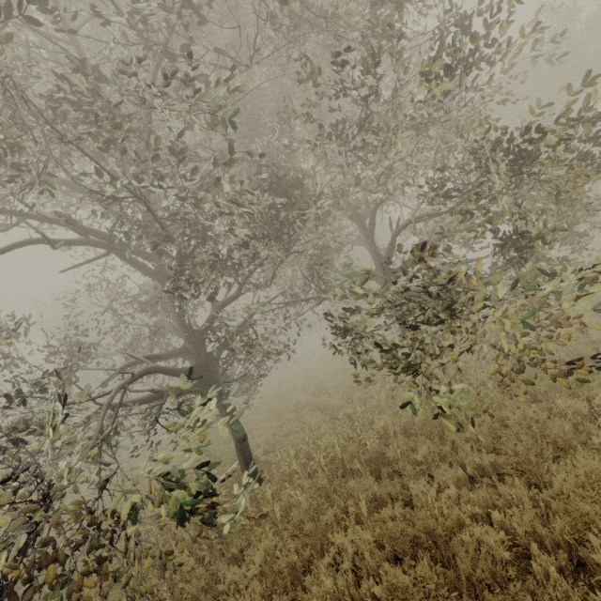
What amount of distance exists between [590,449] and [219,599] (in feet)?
20.1

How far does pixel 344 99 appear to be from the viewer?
37.3 feet

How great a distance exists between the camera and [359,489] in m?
5.23

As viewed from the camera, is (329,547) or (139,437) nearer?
(329,547)

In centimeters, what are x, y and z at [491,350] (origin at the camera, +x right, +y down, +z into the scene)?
(222, 58, 350)

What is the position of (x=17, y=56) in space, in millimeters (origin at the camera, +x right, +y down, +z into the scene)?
(-3758, -3234, 3988)

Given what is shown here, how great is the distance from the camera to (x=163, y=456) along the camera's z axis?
10.5 ft

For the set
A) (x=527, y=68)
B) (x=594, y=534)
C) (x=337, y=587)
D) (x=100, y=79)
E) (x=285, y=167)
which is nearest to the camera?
(x=594, y=534)

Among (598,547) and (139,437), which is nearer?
(598,547)

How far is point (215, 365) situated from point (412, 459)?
5263mm

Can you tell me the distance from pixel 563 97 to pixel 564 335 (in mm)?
18314

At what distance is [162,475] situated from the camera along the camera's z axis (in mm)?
3494

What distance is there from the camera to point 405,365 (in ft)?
16.4

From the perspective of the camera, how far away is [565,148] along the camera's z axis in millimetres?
4656

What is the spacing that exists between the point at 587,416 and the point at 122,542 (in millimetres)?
9850

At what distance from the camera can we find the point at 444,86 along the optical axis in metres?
3.57

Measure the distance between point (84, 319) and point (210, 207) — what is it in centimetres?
2825

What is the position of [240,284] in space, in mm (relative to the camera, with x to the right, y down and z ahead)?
(-1551, -427, 7816)

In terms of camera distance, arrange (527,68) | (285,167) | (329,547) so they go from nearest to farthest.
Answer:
1. (329,547)
2. (285,167)
3. (527,68)

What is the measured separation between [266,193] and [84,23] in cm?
563

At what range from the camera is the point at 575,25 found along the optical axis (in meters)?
13.5

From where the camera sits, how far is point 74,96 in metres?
4.98

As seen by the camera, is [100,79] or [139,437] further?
[139,437]
